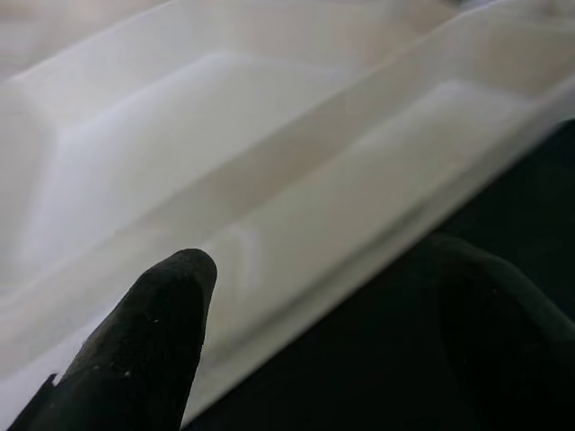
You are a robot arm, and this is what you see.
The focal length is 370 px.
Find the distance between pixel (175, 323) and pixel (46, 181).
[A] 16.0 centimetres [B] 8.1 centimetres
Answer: [A] 16.0 centimetres
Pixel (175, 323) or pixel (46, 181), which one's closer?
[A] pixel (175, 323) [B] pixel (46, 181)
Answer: [A] pixel (175, 323)
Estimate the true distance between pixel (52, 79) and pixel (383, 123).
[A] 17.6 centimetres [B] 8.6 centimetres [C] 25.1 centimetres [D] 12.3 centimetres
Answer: [A] 17.6 centimetres
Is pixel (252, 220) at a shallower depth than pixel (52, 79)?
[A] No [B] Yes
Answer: [B] Yes
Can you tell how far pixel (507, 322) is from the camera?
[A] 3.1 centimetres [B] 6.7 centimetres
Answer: [B] 6.7 centimetres
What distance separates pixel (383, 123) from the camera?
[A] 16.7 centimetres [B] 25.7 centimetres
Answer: [A] 16.7 centimetres
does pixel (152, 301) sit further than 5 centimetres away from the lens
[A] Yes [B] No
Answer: [A] Yes
